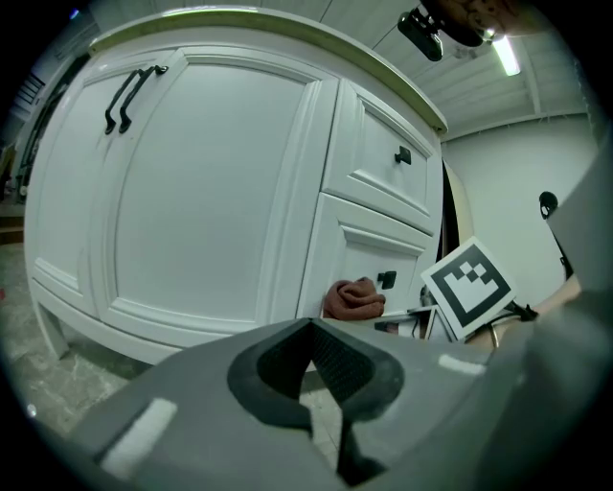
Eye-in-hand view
Which is more close to camera, the cloth near (352,299) or the cabinet near (211,192)?
The cabinet.

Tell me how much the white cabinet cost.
The photo doesn't show what the cabinet cost, so I can't tell.

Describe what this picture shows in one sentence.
A wide-angle view over a grey gripper shows a white cabinet with black handles, a bunched reddish-brown cloth near its drawers, and a black-and-white square marker to the right.

What distance separates the cabinet near (211,192) from the cloth near (352,299)?
0.200 metres.

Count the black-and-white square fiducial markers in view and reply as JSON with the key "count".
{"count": 1}

